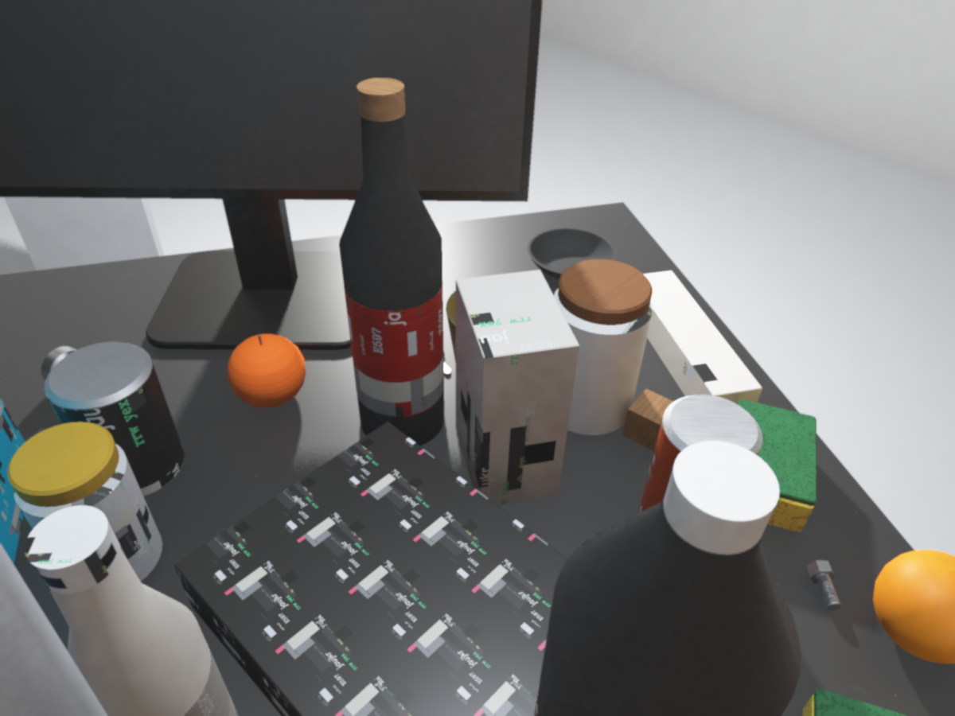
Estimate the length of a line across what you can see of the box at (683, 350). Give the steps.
Physical size ~ 6.0 cm
Edges: (665, 365), (715, 327)
Size in pixels = sqrt((715 - 665)**2 + (365 - 327)**2) = 63 px
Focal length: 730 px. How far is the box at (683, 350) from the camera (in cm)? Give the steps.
Distance = focal length * physical size / size in pixels = 730 * 6.0 / 63 = 69.5 cm
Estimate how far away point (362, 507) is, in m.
0.522
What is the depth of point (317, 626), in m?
0.452
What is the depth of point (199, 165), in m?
0.688
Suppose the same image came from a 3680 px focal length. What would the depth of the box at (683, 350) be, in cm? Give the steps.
Distance = focal length * physical size / size in pixels = 3680 * 6.0 / 63 = 350.5 cm
